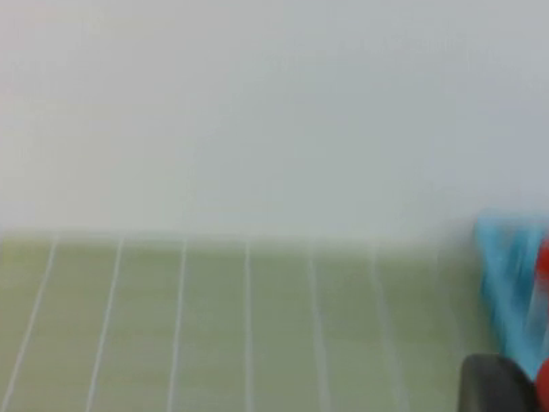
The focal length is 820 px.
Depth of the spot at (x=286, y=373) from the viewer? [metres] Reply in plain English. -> Close to 0.57 metres.
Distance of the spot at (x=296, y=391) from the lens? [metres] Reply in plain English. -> Close to 0.56 metres.
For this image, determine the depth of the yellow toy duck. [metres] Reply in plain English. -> I don't see a yellow toy duck.
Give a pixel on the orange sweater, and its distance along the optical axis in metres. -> I can't answer that: there isn't an orange sweater in the photo.
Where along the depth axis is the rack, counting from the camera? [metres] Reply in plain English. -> The depth is 0.59 metres.
